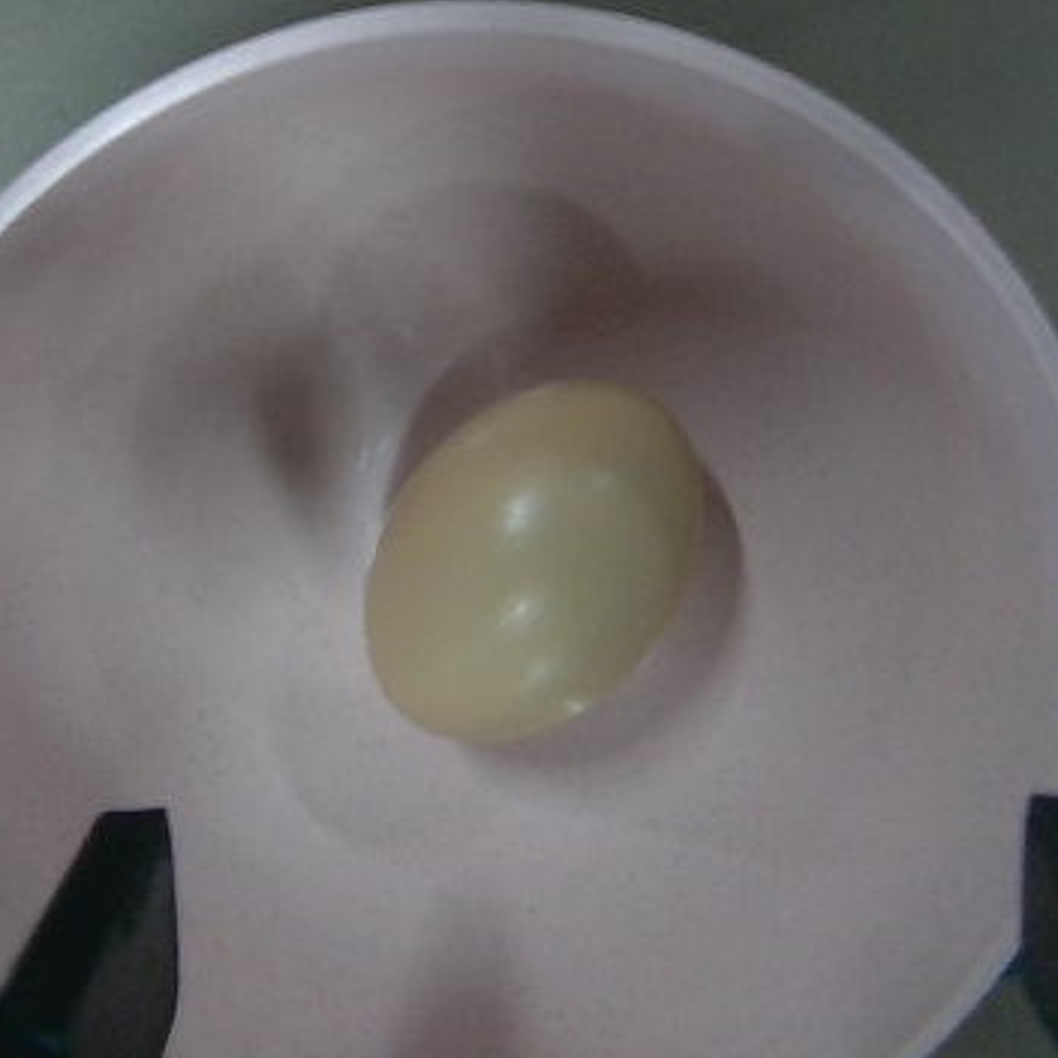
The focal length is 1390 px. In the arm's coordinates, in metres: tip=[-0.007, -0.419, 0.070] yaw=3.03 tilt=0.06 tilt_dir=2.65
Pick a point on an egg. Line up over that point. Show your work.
Egg: pixel (536, 560)
Going straight down, the gripper lands at: (558, 725)
Offset right in the image ≈ -0.003 m
Offset up in the image ≈ 0.025 m
Image right, in the arm's axes = (cos(yaw), sin(yaw)) = (cos(3.03), sin(3.03)) = (-0.994, 0.111)
Image up, in the arm's axes = (-sin(yaw), cos(yaw)) = (-0.111, -0.994)
Move = offset right × image right + offset up × image up = -0.003 × (-0.994, 0.111) + 0.025 × (-0.111, -0.994) = (0.000, -0.025) m
Target = tip + move = (-0.007, -0.419) + (0.000, -0.025) = (-0.007, -0.444) m
Distance to move = √(0.000² + (-0.025)²) = 0.025 m
Lined up already (within 0.02 m)? 0.025 ≥ 0.02, so no
